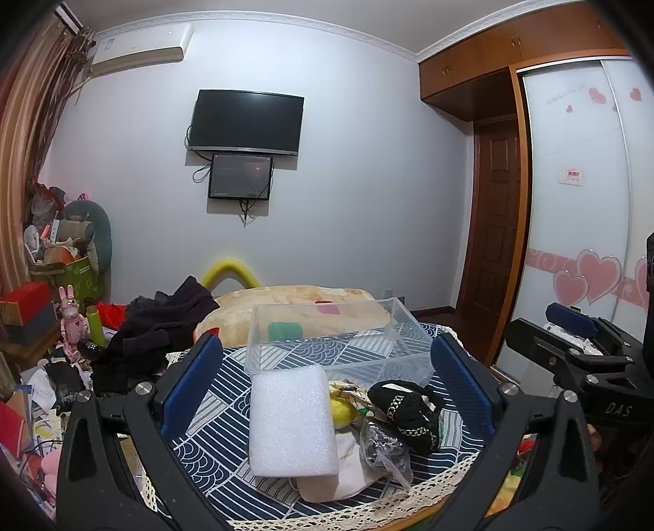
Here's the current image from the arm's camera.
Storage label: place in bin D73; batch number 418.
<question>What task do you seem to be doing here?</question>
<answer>Tidying up a cluttered table</answer>
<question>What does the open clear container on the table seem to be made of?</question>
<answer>Clear plastic</answer>
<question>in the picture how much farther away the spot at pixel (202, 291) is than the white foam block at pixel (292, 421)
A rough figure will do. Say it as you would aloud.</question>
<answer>Sixty-nine centimetres</answer>
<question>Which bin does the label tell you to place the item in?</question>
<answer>The label says to place it in bin D73.</answer>
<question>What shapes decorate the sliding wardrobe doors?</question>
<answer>Pink hearts</answer>
